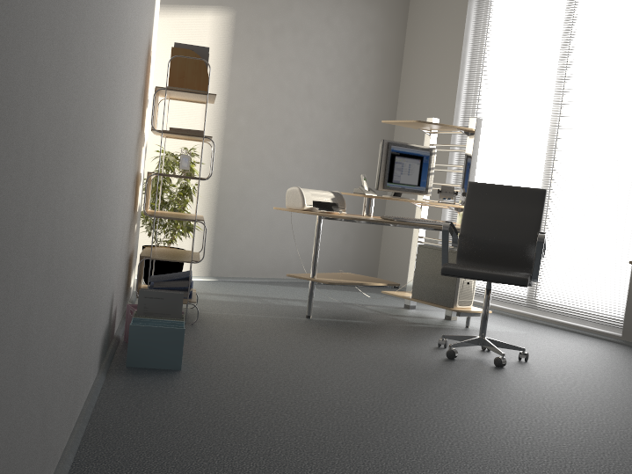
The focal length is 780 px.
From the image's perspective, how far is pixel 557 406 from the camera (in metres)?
3.63

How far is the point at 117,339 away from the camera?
156 inches

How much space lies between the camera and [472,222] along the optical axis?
191 inches

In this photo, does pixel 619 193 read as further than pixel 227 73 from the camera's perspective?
No

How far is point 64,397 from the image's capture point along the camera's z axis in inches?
87.7

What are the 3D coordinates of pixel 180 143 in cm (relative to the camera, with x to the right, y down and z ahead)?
(-113, -78, 655)

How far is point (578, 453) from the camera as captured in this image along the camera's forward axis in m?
2.94

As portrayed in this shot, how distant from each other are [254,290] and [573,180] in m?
2.75

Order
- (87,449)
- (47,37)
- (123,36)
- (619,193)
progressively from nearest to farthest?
(47,37) → (87,449) → (123,36) → (619,193)

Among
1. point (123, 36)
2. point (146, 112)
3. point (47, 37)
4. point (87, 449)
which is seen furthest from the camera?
point (146, 112)

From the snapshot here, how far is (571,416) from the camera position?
3477 millimetres

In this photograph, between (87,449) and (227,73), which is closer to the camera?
(87,449)

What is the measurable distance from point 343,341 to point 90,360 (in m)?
2.03

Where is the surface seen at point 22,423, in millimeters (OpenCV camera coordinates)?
(-600, 381, 1589)

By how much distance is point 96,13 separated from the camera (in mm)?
2159

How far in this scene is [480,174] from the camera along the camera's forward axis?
278 inches

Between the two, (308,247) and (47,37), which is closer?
(47,37)

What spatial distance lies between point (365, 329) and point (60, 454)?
3.12m

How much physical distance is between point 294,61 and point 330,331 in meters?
3.07

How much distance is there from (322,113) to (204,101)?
2.43 meters

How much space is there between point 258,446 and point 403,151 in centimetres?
360

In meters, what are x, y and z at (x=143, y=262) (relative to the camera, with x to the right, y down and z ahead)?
(-1.12, 0.17, 5.07)

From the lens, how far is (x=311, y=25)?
7185 mm
